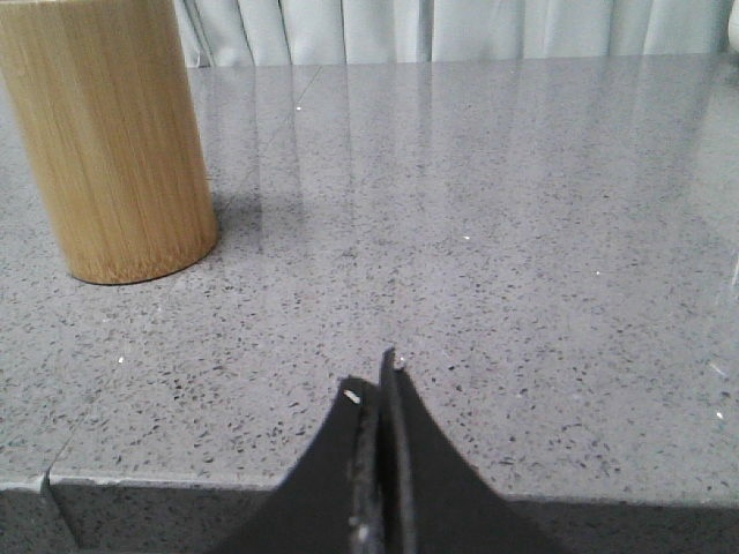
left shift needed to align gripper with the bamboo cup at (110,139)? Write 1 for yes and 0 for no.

1

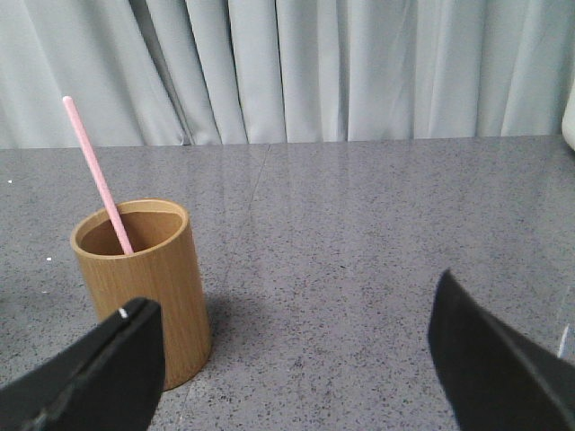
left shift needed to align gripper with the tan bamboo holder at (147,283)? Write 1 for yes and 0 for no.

1

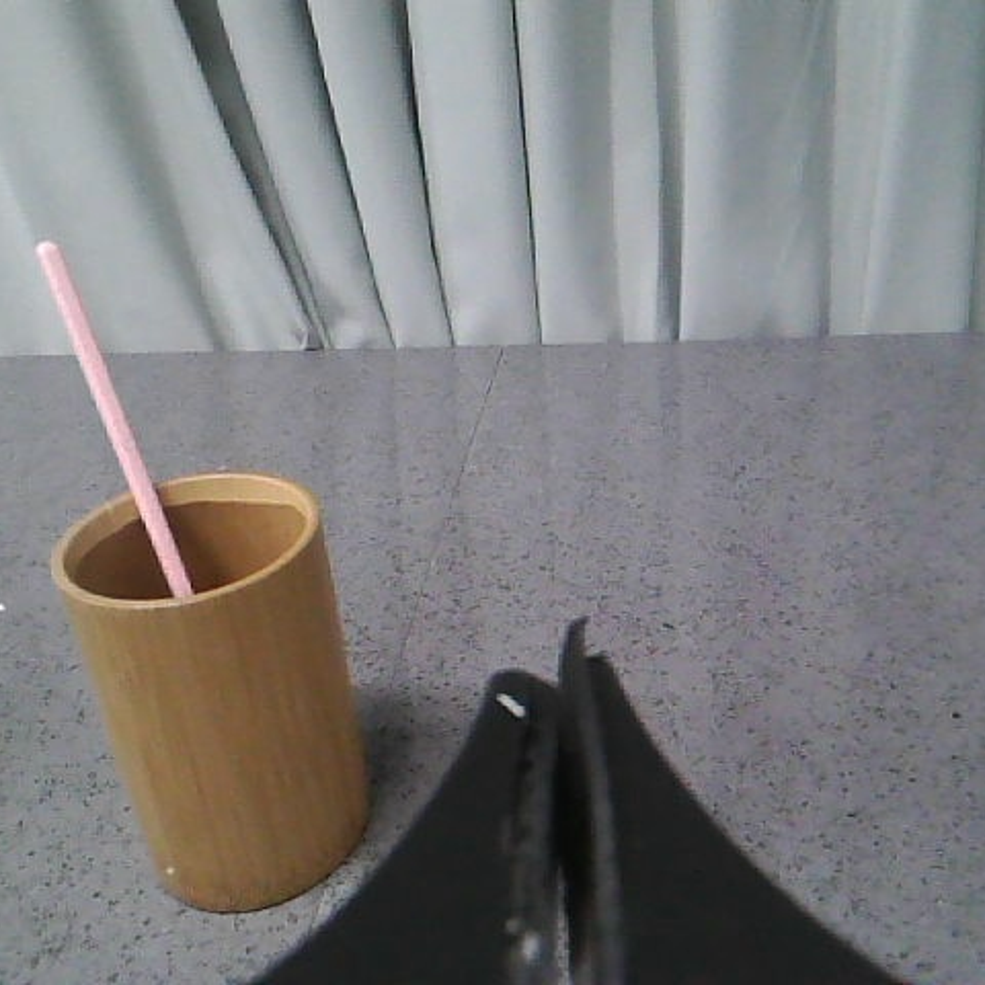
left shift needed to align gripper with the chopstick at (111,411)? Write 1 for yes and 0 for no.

1

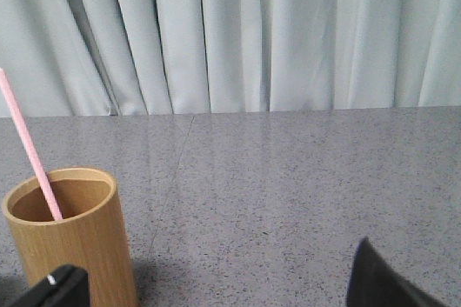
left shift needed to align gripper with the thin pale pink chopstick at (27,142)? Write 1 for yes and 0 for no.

1

